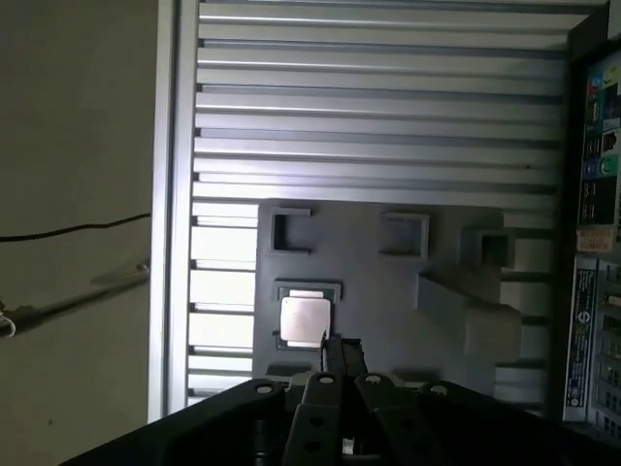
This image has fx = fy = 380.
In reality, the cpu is 4.4cm wide.
